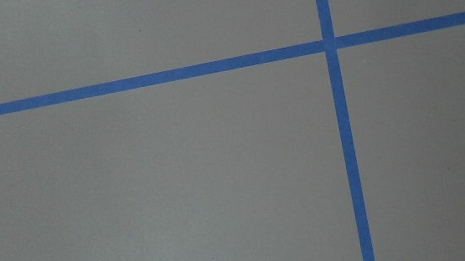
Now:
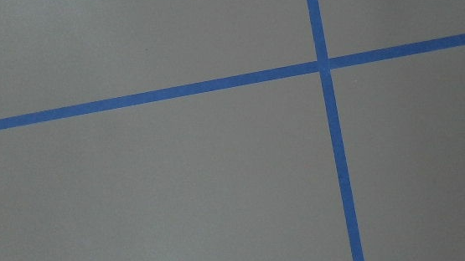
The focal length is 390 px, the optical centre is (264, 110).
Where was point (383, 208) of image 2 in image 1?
[393, 196]
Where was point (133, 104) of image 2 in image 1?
[130, 89]
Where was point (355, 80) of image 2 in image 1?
[364, 61]
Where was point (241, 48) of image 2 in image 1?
[242, 28]
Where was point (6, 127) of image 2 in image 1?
[1, 113]
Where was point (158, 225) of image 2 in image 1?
[159, 213]
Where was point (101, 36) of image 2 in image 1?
[96, 17]
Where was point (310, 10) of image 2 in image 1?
out of view
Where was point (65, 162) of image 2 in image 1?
[62, 149]
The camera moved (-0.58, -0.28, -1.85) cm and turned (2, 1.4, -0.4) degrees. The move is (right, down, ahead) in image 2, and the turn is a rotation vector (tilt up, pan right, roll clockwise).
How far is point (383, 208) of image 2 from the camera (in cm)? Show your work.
Match in image 1: (393, 196)
Lens distortion: small
Corrected for the turn = (393, 196) rotated by (-2, -1.4, 0.4) degrees = (383, 211)
Shift in y = 211 - 208 = 3 px, too small to triangulate
Estimated depth ~ 35.4 cm
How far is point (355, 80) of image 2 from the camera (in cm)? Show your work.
Match in image 1: (364, 61)
Lens distortion: small
Corrected for the turn = (364, 61) rotated by (-2, -1.4, 0.4) degrees = (354, 76)
Shift in y = 76 - 80 = -4 px, too small to triangulate
Estimated depth ~ 35.2 cm
